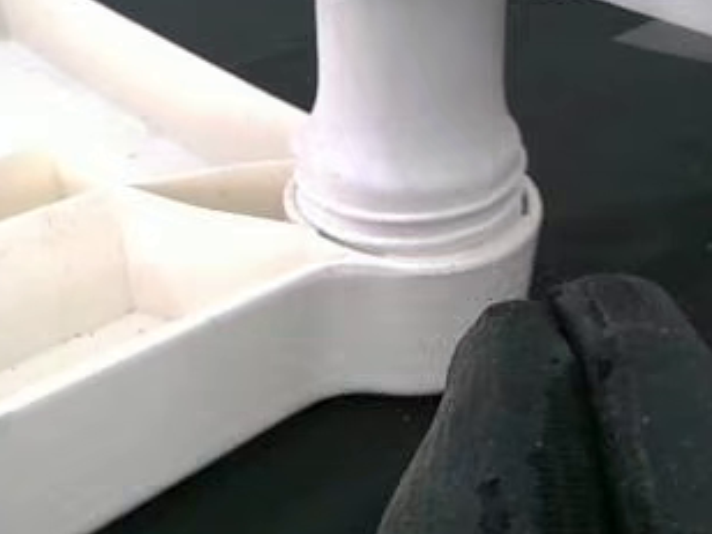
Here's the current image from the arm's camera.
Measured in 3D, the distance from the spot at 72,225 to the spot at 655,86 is 0.247 m.
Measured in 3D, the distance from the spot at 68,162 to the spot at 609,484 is 0.208 m.
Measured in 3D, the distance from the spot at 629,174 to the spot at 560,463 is 0.266 m.
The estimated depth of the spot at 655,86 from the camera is 0.375 m.
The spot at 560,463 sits 0.066 m from the camera.
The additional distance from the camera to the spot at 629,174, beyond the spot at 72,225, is 0.089 m.
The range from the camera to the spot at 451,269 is 0.204 m.
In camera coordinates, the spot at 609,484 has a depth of 0.065 m.
